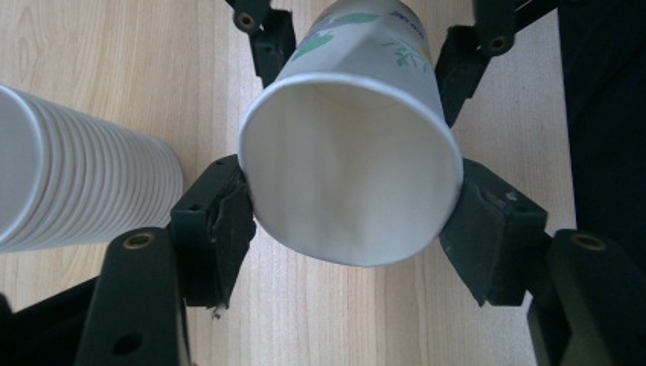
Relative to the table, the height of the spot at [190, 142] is 0.0 cm.
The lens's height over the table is 20.7 cm.
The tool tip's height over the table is 9.5 cm.
